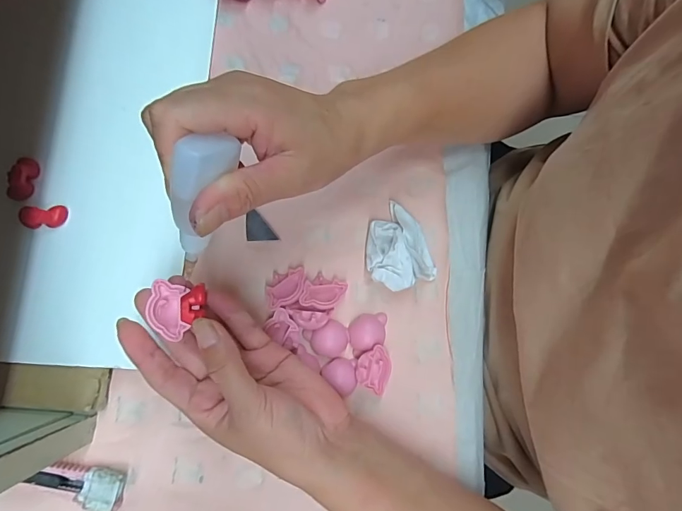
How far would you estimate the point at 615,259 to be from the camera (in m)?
0.216

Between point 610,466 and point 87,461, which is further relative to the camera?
point 87,461

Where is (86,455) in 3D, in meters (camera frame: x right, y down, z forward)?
(-0.183, 0.144, 0.293)

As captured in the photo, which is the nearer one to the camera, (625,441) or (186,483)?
(625,441)

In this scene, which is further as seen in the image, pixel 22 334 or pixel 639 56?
pixel 22 334

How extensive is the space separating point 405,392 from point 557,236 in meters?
0.159

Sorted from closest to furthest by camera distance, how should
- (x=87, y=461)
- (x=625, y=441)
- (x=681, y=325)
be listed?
(x=681, y=325) < (x=625, y=441) < (x=87, y=461)

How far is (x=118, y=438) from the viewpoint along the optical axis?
29.7 centimetres

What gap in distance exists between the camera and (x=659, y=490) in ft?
0.604

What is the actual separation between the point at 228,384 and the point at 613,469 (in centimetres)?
20.6

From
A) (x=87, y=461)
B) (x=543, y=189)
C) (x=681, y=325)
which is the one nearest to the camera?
(x=681, y=325)

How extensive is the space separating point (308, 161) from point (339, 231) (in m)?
0.123

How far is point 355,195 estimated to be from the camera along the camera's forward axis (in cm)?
33.7

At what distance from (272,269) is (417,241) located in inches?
4.67

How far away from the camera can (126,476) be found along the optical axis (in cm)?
28.8

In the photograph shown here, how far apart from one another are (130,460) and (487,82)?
36.6 cm

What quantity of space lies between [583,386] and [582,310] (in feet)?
0.136

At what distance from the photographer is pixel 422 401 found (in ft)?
1.041

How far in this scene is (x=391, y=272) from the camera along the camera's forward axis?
31.2 centimetres

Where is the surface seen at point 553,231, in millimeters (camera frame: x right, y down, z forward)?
(130, -15, 249)

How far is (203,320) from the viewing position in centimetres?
24.1

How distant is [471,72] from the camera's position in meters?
0.280

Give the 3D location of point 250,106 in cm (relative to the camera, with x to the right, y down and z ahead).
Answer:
(-4.2, -7.0, 19.2)
